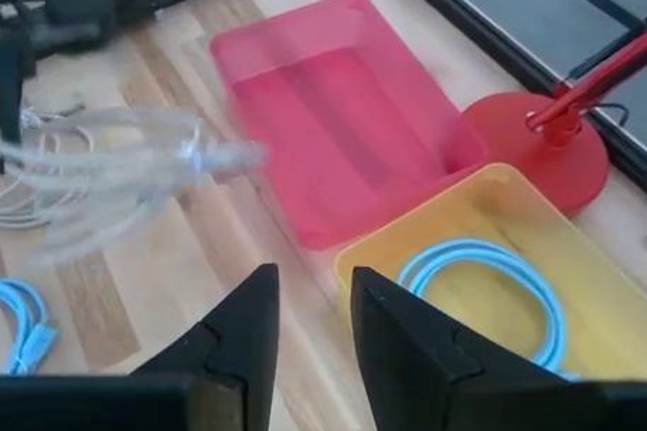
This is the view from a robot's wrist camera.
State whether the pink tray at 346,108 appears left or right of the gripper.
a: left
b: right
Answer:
b
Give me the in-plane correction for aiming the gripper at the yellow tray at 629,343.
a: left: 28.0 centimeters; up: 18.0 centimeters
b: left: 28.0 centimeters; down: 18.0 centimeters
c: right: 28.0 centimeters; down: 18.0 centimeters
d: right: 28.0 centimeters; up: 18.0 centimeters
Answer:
c
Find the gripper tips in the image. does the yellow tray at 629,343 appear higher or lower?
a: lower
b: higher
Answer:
a
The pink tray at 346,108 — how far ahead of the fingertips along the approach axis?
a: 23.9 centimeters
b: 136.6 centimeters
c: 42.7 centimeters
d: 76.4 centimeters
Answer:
c
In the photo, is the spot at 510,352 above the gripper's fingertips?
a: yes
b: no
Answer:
b
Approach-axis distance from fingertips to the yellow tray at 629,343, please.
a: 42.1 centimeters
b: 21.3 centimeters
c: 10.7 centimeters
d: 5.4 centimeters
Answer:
b
